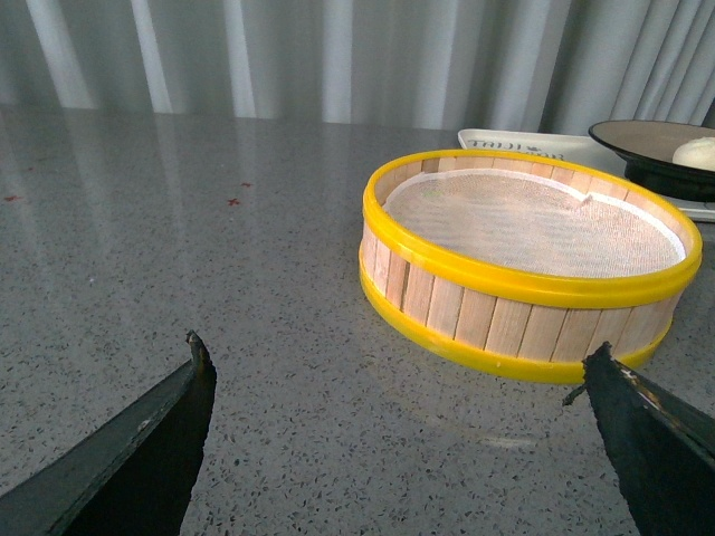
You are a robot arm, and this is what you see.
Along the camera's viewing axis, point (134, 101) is 75.1 cm out.
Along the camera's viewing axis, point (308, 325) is 28.2 cm out.
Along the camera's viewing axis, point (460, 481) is 19.3 cm out.
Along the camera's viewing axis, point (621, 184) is 35.0 cm out.
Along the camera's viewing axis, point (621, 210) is 34.9 cm out.
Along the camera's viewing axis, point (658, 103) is 68.5 cm out.
